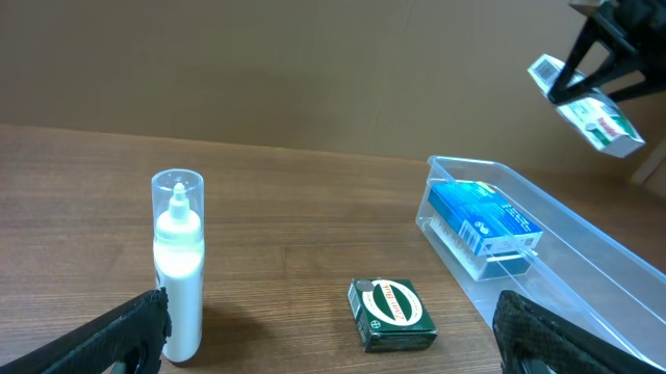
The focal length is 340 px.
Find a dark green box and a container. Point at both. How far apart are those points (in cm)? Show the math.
Dark green box: at (393, 322), depth ~ 28.6 cm
Container: at (586, 279), depth ~ 36.7 cm
Gap across the image ~ 22.7 cm
Depth gap = 36.7 - 28.6 = 8.1 cm
Total distance = sqrt(gap across the image**2 + depth gap**2) = sqrt(22.7**2 + 8.1**2) = 24.1 cm
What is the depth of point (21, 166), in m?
0.418
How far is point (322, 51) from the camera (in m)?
0.548
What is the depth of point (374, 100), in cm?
61.4
